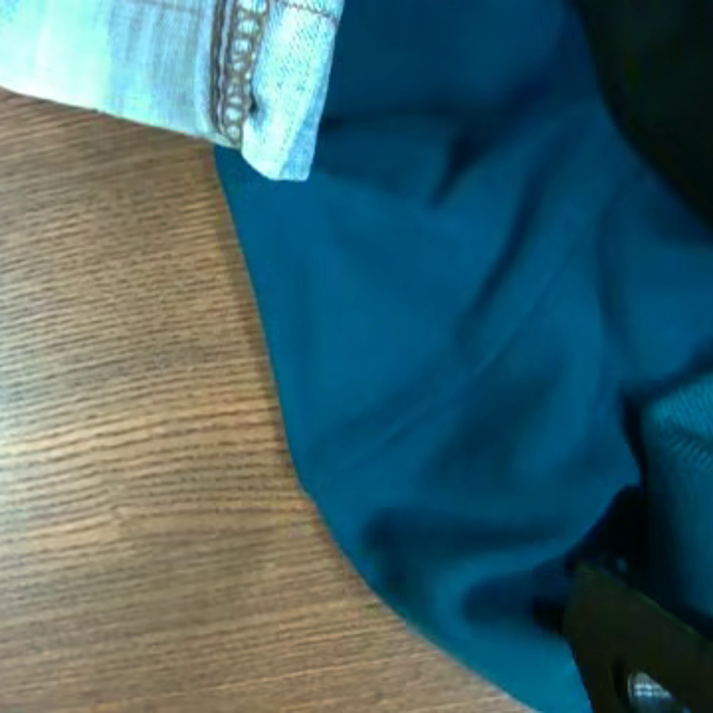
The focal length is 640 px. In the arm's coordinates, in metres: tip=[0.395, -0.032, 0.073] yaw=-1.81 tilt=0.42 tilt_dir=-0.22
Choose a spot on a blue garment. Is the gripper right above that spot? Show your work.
Blue garment: pixel (502, 294)
Spot straight below the gripper: (276, 478)
Gap right in the picture ≈ 0.054 m
Gap up in the picture ≈ 0.049 m
Picture right, in the arm's axes = (cos(yaw), sin(yaw)) = (cos(-1.81), sin(-1.81)) = (-0.237, -0.972)
Picture up, in the arm's axes = (-sin(yaw), cos(yaw)) = (0.972, -0.237)
Move = gap right × picture right + gap up × picture up = 0.054 × (-0.237, -0.972) + 0.049 × (0.972, -0.237) = (0.035, -0.064) m
New position = tip + move = (0.395, -0.032) + (0.035, -0.064) = (0.430, -0.096) m
Distance to move = √(0.035² + (-0.064)²) = 0.073 m
Lined up (within 0.02 m)? 0.073 ≥ 0.02, so no
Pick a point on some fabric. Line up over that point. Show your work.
Fabric: pixel (232, 60)
Spot straight below the gripper: (276, 478)
Gap right in the picture ≈ -0.007 m
Gap up in the picture ≈ 0.085 m
Picture right, in the arm's axes = (cos(yaw), sin(yaw)) = (cos(-1.81), sin(-1.81)) = (-0.237, -0.972)
Picture up, in the arm's axes = (-sin(yaw), cos(yaw)) = (0.972, -0.237)
Move = gap right × picture right + gap up × picture up = -0.007 × (-0.237, -0.972) + 0.085 × (0.972, -0.237) = (0.084, -0.013) m
New position = tip + move = (0.395, -0.032) + (0.084, -0.013) = (0.479, -0.045) m
Distance to move = √(0.084² + (-0.013)²) = 0.085 m
Lined up already (within 0.02 m)? 0.085 ≥ 0.02, so no
